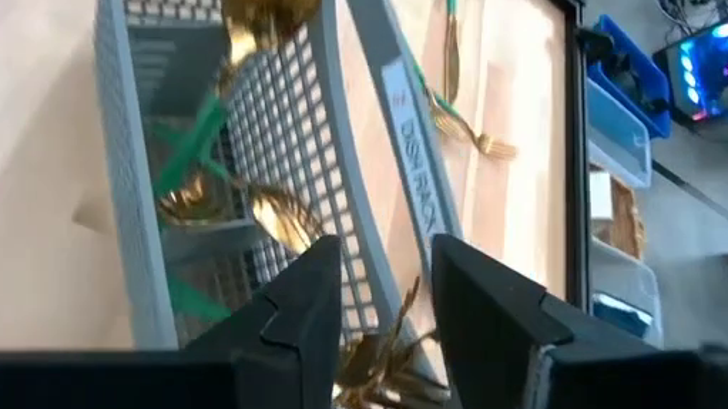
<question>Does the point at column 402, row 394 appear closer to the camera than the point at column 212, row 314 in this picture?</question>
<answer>Yes</answer>
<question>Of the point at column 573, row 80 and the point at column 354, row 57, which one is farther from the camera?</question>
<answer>The point at column 573, row 80</answer>
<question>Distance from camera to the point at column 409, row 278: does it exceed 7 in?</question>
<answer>Yes</answer>
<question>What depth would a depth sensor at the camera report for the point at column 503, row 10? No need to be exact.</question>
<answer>Approx. 24 in</answer>
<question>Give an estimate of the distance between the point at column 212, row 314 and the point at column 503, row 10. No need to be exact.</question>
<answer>Approx. 22 in</answer>
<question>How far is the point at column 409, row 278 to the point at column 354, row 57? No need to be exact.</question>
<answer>Approx. 8 in</answer>
